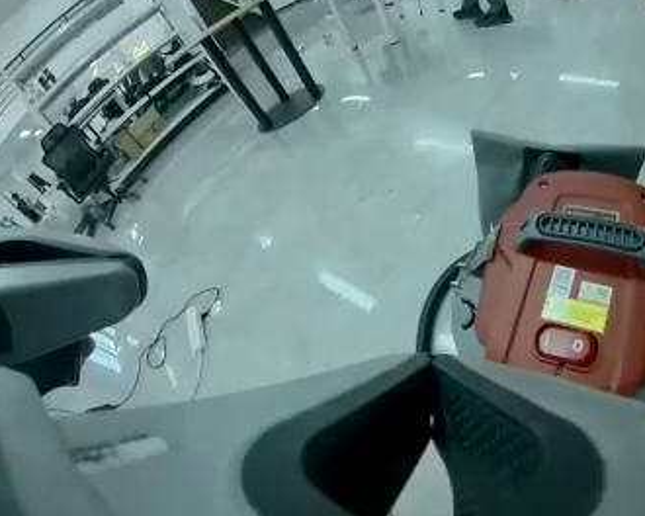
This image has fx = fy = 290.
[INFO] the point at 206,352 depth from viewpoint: 1157 mm.
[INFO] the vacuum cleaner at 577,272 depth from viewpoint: 208 mm.
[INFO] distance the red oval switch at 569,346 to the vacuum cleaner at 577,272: 73 mm.
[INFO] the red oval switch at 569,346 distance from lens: 193 mm.
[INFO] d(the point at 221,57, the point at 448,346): 1953 mm.
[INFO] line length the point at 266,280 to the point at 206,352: 357 mm.
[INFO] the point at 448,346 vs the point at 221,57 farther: The point at 221,57.
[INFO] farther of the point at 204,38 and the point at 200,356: The point at 204,38.
